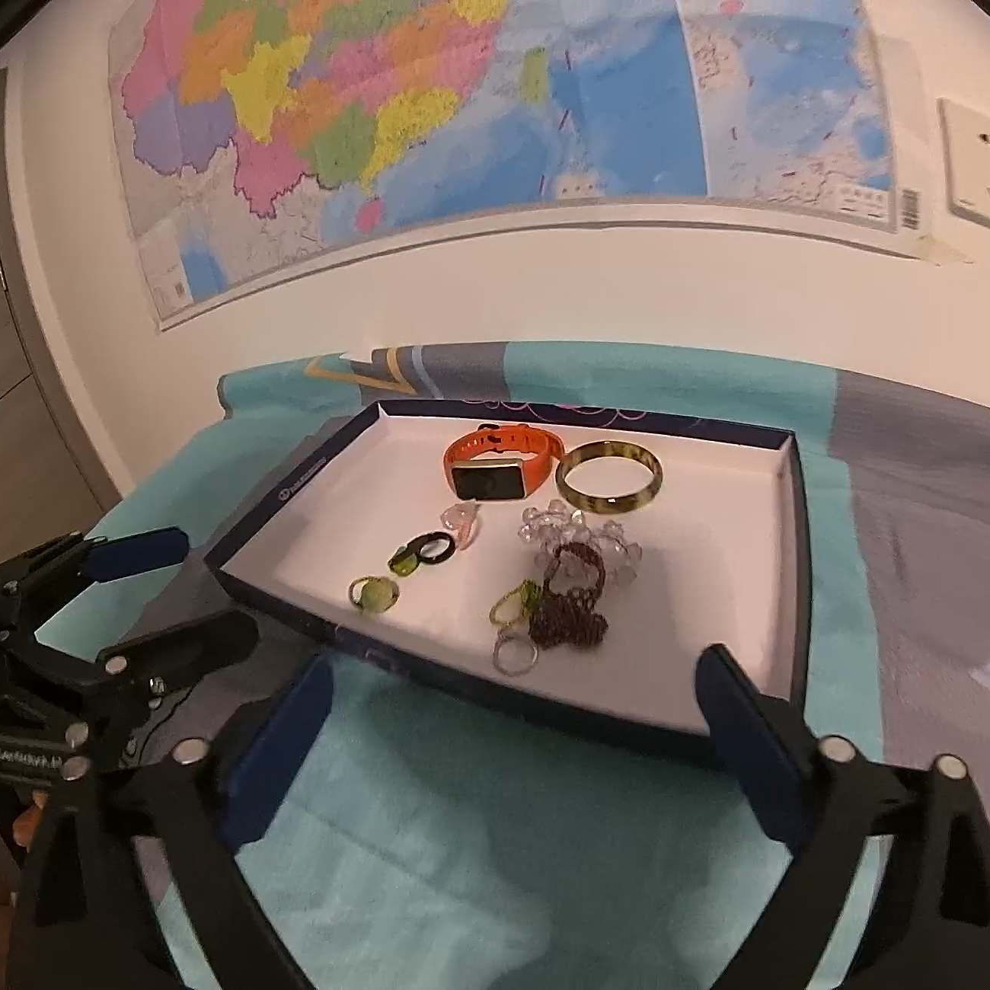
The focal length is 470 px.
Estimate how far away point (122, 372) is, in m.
0.712
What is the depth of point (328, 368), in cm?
44.1
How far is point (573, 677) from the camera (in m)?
0.180
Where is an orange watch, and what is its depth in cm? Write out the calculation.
Location: (490, 479)
Edges: (443, 462), (551, 462)
Apparent size = 551 - 443 = 108 px
Actual size ≈ 6.3 cm
Distance = focal length · actual size / apparent size = 470 · 6.3 / 108 = 27.4 cm
